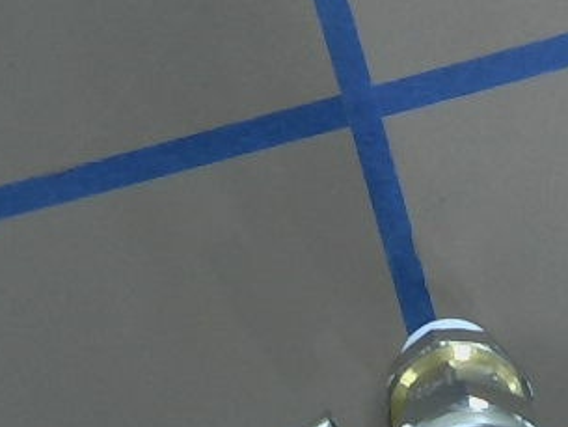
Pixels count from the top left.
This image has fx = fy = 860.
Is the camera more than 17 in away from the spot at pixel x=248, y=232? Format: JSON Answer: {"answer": false}
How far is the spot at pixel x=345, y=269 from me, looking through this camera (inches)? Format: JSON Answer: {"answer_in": 10.5}
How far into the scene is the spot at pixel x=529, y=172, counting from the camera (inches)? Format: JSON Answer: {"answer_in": 10.0}
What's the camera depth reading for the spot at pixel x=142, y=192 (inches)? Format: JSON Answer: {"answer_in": 10.7}
